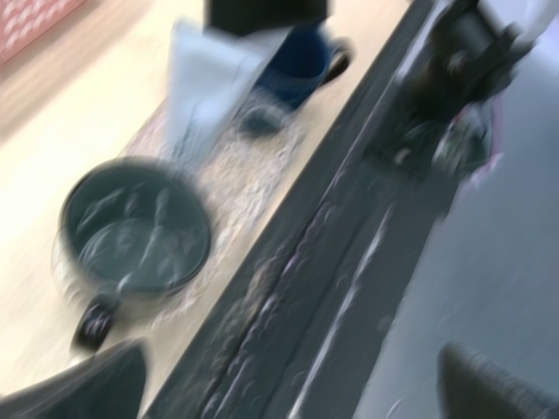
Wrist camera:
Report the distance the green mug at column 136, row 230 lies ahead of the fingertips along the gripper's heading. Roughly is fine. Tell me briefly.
Looks like 19 cm.
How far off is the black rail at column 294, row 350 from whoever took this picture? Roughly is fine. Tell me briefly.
Around 41 cm.
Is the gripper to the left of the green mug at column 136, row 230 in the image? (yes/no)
No.
